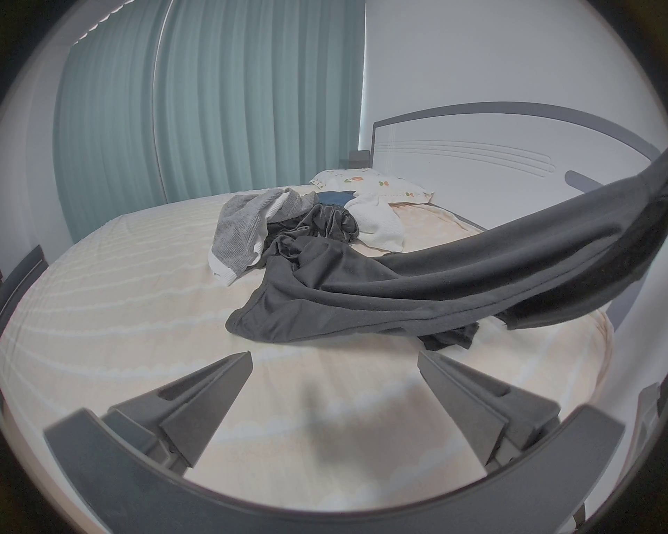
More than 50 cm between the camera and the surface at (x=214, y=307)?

No

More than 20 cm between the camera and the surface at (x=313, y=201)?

Yes

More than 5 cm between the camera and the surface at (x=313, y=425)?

Yes

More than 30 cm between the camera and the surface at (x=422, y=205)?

Yes

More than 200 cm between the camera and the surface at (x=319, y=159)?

No

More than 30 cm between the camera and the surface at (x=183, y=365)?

No

